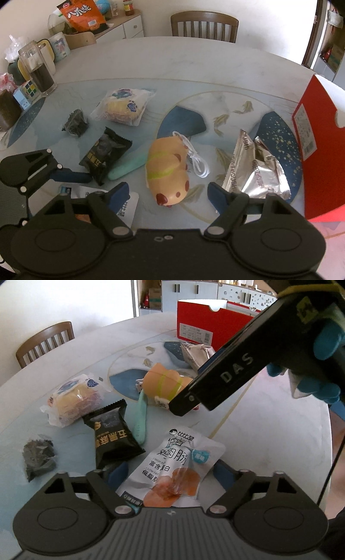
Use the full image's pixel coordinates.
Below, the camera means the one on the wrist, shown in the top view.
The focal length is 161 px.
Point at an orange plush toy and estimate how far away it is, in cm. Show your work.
Location: (167, 170)
Edge pixels: (167, 136), (167, 206)
Size in pixels = 206 - 136 = 70 px
Actual size ~ 7.8 cm
Depth = focal length * actual size / size in pixels = 161 * 7.8 / 70 = 17.9 cm
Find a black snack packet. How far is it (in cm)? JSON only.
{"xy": [105, 156], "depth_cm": 19.7}
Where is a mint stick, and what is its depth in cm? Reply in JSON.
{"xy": [127, 167], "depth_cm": 21.4}
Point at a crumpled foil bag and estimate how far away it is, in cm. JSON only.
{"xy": [254, 170], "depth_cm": 15.4}
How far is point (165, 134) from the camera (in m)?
0.25
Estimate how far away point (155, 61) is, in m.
0.39
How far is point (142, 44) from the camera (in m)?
0.48
